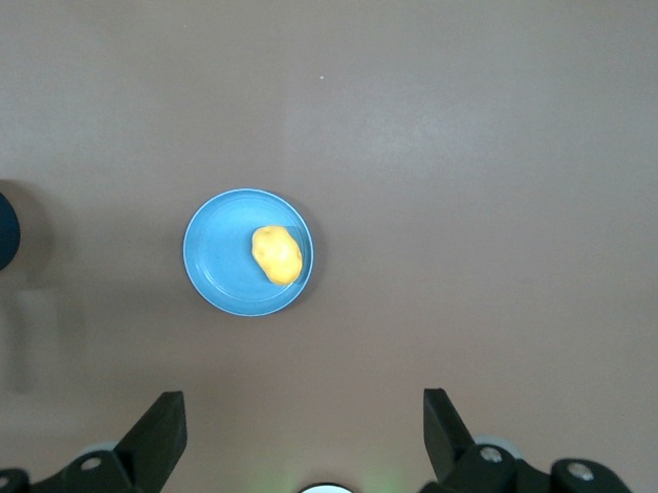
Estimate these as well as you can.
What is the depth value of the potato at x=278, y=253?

The camera is 591 mm from the potato at x=278, y=253.

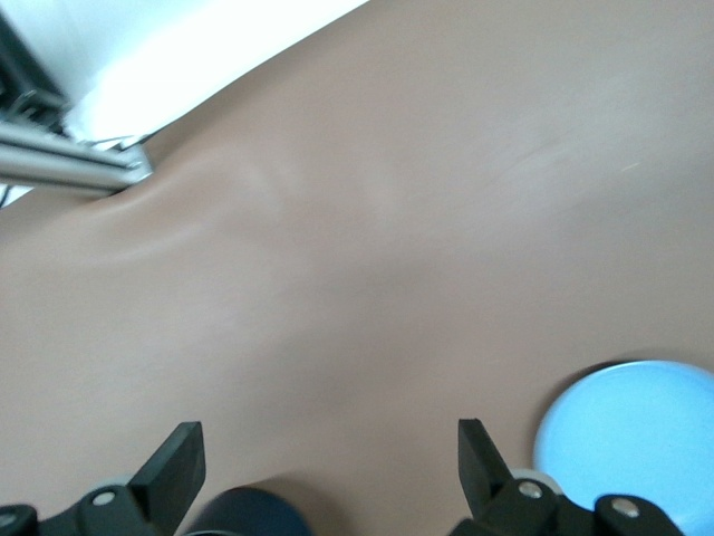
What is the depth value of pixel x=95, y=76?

The camera is 486 mm from pixel x=95, y=76.

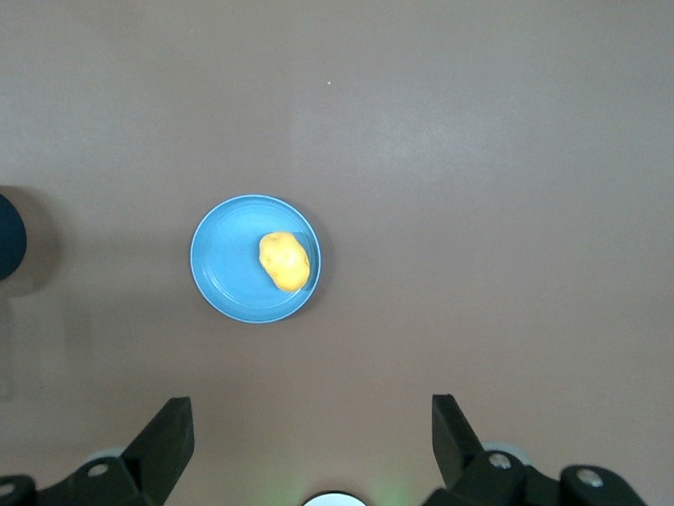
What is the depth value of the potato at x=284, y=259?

The camera is 591 mm from the potato at x=284, y=259.

